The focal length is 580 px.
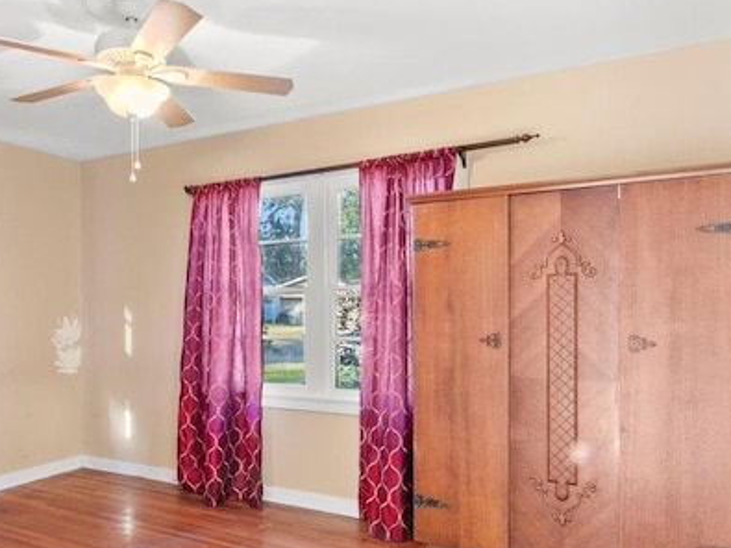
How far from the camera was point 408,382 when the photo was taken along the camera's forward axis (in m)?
3.37

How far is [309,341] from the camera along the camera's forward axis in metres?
3.88

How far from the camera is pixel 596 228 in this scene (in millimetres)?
2760

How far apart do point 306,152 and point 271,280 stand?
90cm

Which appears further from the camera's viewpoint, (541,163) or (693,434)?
(541,163)

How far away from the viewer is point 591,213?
9.09ft

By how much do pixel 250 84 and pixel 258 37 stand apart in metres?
0.56

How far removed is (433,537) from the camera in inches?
115

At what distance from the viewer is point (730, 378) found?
252 centimetres

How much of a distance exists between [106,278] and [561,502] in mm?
3718

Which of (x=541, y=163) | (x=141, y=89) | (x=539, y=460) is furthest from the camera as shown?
(x=541, y=163)

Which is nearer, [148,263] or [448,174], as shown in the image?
[448,174]

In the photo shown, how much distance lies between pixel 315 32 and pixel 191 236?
73.2 inches

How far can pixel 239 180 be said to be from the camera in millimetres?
3974

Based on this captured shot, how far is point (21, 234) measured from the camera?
4.17m

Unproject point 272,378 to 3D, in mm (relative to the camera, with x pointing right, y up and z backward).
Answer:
(-660, -736, -3973)

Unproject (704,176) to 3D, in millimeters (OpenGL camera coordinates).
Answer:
(1347, 384, -2593)

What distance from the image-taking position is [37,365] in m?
4.24

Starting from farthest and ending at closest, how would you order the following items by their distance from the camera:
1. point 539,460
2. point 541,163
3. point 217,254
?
1. point 217,254
2. point 541,163
3. point 539,460

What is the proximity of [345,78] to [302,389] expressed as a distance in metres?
1.98

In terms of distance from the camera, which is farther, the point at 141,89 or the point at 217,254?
the point at 217,254

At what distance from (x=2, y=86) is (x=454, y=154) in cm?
261

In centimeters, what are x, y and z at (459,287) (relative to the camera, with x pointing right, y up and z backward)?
(45, -7, -296)
